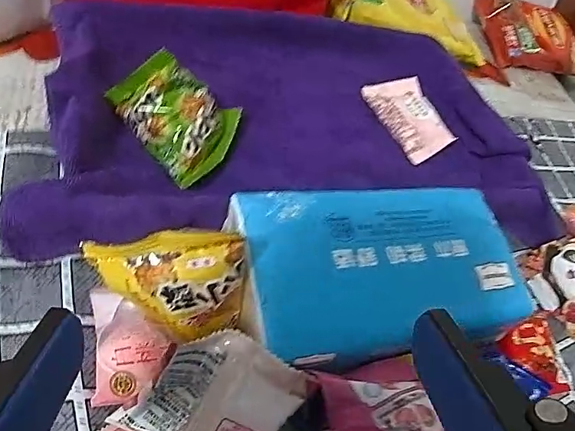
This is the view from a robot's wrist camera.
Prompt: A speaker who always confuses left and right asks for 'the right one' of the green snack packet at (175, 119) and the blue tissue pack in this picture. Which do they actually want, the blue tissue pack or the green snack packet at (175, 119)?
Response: The green snack packet

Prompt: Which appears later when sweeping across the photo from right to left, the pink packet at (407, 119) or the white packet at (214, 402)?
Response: The white packet

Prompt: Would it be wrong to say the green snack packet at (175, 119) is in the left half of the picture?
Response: No

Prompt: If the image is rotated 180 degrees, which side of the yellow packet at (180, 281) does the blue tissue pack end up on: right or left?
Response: Left

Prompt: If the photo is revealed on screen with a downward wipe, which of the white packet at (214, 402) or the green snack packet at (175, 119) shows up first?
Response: The green snack packet

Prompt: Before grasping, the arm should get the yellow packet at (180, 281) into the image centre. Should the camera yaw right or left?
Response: Left

